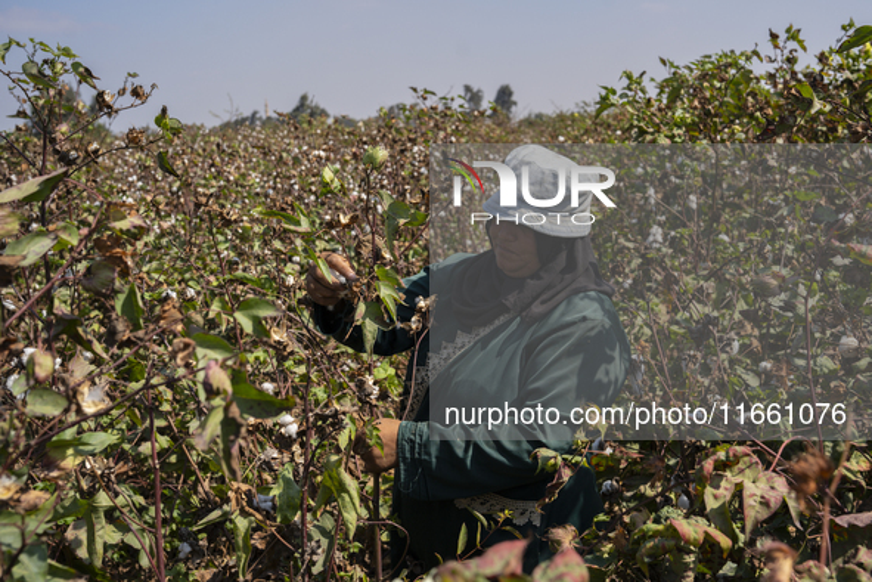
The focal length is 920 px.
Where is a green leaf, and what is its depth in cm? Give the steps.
Pixel: (343, 492)
Endpoints: (331, 455), (353, 538)
Size in the image = √((353 - 331)² + (538 - 455)²) = 86 px
Actual size ≈ 13.0 cm
Distance from the camera = focal length · actual size / size in the image = 920 · 13.0 / 86 = 139.1 cm
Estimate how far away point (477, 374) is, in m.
1.869
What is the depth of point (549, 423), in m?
1.702
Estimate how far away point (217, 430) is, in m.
1.048
